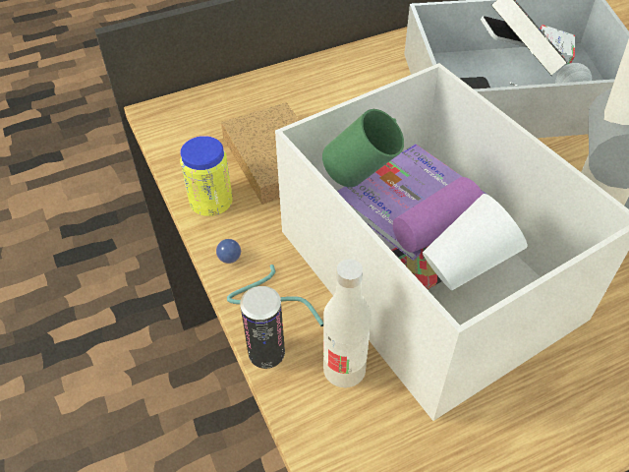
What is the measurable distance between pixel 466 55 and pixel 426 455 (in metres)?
0.905

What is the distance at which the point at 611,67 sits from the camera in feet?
4.362

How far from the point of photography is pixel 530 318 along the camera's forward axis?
0.820m

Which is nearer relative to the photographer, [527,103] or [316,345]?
[316,345]

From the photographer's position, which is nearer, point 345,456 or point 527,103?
point 345,456

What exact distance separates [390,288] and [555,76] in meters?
0.794

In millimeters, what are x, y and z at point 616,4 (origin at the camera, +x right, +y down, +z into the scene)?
(717, -549, 1560)

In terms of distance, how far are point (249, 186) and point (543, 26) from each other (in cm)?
71.2

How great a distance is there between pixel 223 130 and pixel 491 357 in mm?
659

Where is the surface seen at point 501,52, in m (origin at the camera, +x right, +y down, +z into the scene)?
(0.407, -0.399, 1.431)

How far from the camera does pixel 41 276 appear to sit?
209.3cm

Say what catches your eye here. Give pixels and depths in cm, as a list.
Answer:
- can [263, 326]: 84.9 cm
- book [530, 34]: 118.6 cm

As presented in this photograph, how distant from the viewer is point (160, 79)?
1323mm

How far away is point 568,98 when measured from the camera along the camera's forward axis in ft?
3.894

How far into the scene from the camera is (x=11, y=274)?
2099 millimetres

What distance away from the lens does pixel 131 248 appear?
85.29 inches

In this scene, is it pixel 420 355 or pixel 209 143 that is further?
pixel 209 143

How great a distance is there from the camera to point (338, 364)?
34.26 inches
